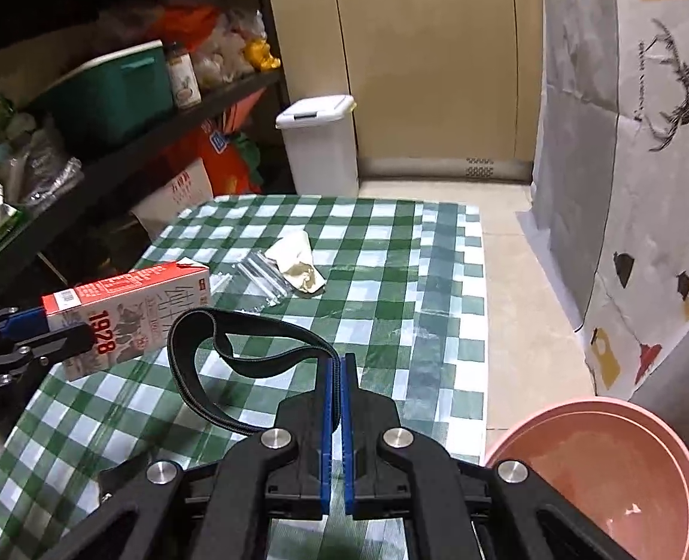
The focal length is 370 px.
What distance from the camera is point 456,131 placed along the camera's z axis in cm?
110.8

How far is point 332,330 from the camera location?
350 mm

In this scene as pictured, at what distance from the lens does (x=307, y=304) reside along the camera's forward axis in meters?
0.38

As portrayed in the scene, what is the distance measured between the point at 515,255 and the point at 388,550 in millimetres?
853

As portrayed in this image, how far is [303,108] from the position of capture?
0.97 metres

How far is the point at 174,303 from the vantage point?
0.748ft

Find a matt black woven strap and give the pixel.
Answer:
(240,359)

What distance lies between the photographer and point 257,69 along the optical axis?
1001 millimetres

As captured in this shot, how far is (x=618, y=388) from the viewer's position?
0.47m

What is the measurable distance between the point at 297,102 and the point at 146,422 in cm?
103.8

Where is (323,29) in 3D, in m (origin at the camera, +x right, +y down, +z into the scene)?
(-0.060, -0.777, 0.950)

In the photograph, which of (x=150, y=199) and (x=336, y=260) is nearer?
(x=336, y=260)

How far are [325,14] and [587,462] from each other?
48.44 inches

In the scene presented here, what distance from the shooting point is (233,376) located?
0.32 meters

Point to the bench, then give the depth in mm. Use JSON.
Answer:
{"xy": [395, 269], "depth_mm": 410}

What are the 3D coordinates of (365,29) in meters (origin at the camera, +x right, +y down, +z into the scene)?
(0.069, -0.766, 0.934)

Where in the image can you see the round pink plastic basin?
[629, 484]

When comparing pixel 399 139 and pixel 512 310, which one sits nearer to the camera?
pixel 512 310

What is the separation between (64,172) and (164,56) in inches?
12.73

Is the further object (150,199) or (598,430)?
(150,199)
